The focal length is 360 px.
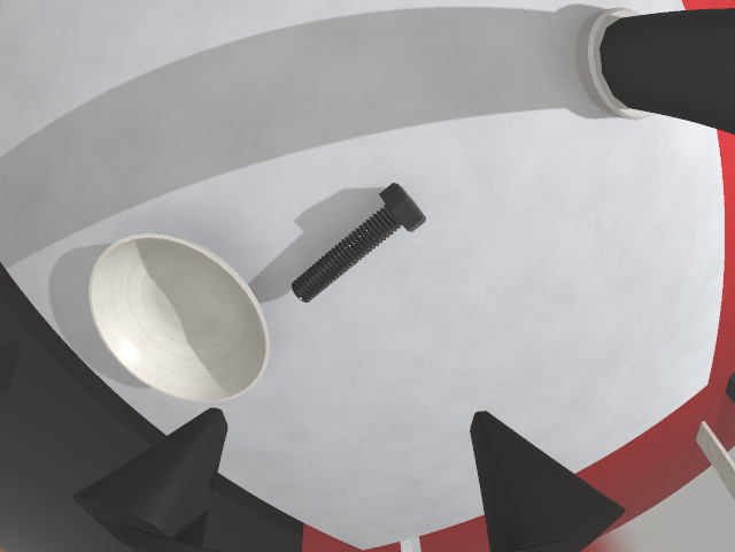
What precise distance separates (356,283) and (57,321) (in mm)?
335

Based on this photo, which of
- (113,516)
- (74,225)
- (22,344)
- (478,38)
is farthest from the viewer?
(22,344)

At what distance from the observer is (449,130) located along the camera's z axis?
0.751ft

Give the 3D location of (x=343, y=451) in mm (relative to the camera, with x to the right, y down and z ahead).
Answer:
(-28, 206, 388)

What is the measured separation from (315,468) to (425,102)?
0.416m

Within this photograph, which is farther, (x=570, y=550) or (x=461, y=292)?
(x=461, y=292)

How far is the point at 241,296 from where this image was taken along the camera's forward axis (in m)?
0.268

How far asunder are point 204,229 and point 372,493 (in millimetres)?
412

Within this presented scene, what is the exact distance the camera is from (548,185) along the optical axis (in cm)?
24.9

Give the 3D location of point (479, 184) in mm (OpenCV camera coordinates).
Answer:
(82, -67, 248)

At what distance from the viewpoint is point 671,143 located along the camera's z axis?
228 mm

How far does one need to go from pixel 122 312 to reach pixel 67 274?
0.277 ft

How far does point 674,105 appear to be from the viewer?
0.456 ft

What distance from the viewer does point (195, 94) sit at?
207mm

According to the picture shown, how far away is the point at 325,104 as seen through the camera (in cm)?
21.8

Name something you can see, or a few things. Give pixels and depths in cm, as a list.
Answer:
- bolt [361,242]: 24.1 cm
- bowl [178,317]: 28.7 cm

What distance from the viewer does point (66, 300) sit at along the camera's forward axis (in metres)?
0.279

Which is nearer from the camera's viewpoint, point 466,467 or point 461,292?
point 461,292
